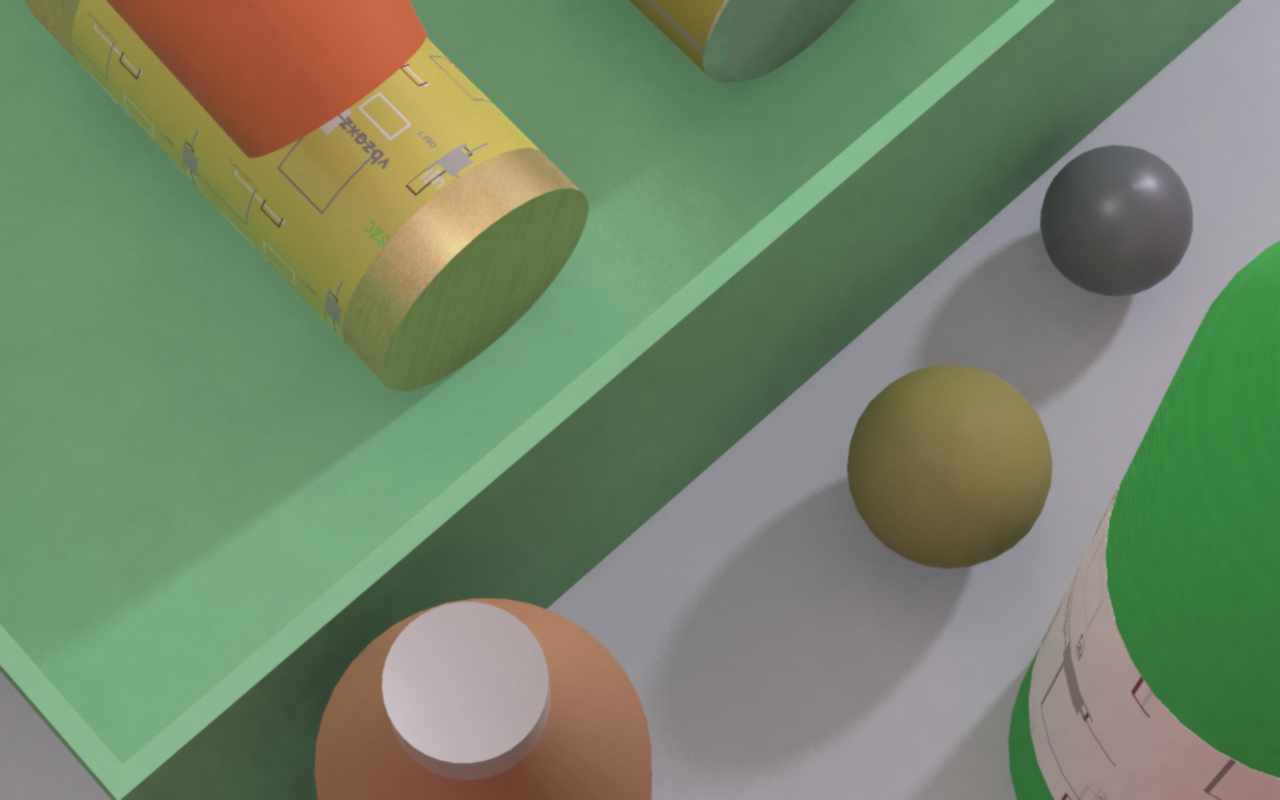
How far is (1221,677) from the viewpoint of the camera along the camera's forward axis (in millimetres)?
500

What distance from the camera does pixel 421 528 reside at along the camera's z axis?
0.58 m

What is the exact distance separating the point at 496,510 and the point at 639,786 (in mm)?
88

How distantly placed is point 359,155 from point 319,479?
0.09 m

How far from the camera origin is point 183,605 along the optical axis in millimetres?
701

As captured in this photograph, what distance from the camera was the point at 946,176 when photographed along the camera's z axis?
676mm

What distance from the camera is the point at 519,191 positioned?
2.198 ft

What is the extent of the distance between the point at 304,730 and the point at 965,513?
0.553 feet

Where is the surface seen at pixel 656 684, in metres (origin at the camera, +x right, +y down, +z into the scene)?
(0.004, 0.072, 0.697)

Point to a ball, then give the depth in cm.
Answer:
(1116, 220), 70.1 cm

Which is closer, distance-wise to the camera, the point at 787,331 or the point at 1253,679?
the point at 1253,679

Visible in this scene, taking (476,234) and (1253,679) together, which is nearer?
(1253,679)

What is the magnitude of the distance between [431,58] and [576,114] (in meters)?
0.07

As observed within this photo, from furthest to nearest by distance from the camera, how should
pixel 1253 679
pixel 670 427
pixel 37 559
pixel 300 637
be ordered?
pixel 37 559 > pixel 670 427 > pixel 300 637 > pixel 1253 679

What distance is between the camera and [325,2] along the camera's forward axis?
0.62 meters

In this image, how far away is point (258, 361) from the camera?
725 mm

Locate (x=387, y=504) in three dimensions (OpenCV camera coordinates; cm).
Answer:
(-6.6, 2.7, 71.1)

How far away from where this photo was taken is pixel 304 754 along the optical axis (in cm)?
64.0
